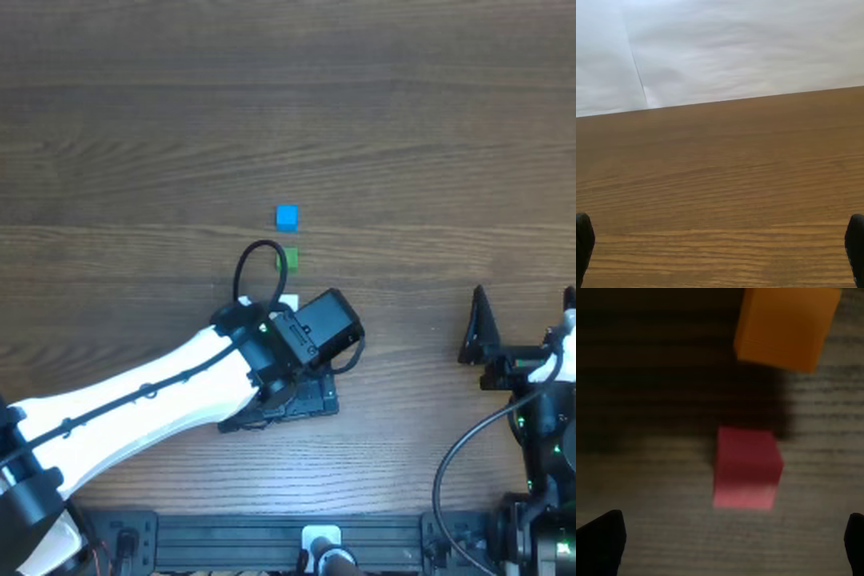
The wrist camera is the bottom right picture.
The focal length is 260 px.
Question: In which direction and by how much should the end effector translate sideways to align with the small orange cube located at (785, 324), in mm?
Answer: 15 mm to the right.

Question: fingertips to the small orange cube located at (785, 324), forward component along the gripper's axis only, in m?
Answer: 0.015 m.

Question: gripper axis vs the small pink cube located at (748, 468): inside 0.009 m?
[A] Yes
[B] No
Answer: B

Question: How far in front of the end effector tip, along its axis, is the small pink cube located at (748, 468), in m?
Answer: 0.013 m.

